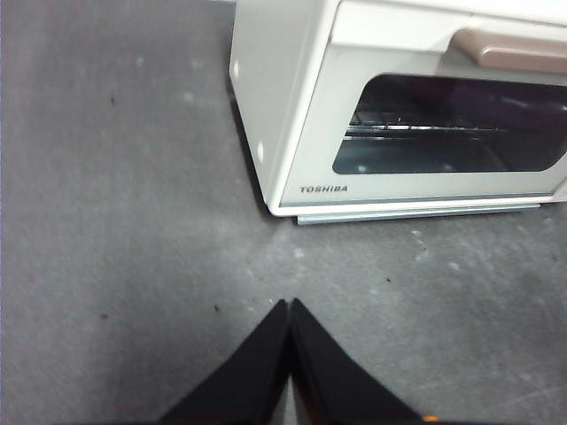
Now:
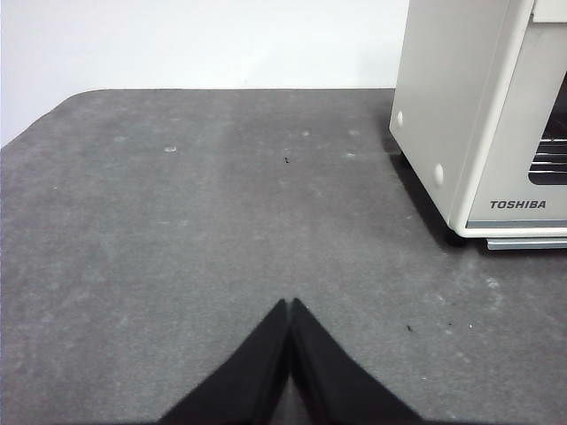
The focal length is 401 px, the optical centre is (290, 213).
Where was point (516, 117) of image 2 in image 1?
[318, 121]
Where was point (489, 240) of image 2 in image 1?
[299, 216]
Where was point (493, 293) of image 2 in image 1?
[297, 264]
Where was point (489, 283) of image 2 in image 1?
[295, 254]
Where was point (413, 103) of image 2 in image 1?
[245, 59]
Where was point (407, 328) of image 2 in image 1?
[215, 308]
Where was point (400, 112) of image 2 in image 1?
[236, 62]
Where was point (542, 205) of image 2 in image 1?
[344, 189]
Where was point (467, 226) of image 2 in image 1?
[280, 206]
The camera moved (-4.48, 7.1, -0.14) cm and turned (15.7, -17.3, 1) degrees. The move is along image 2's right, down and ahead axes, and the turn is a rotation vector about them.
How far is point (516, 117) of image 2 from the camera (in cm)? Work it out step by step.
Match in image 1: (318, 121)
Lens distortion: small
Without the rotation = (318, 121) rotated by (-15.7, 17.3, -1) degrees = (444, 229)
Disparity in y = 229 − 117 = 112 px
Pixels from centre = 229 − 213 = 16 px
Depth = (focal length × move down − pixels from centre × move ahead) / disparity = (401 × 7.1 − 16 × (-0.14)) / 112 = (2847.1 − (-2.24)) / 112 = 2849.34 / 112 = 25.4 cm
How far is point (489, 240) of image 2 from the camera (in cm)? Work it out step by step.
Match in image 1: (299, 216)
Lens distortion: small
Without the rotation = (299, 216) rotated by (-15.7, 17.3, -1) degrees = (430, 332)
Disparity in y = 332 − 240 = 92 px
Pixels from centre = 332 − 213 = 119 px
Depth = (focal length × move down − pixels from centre × move ahead) / disparity = (401 × 7.1 − 119 × (-0.14)) / 92 = (2847.1 − (-16.66)) / 92 = 2863.76 / 92 = 31.1 cm
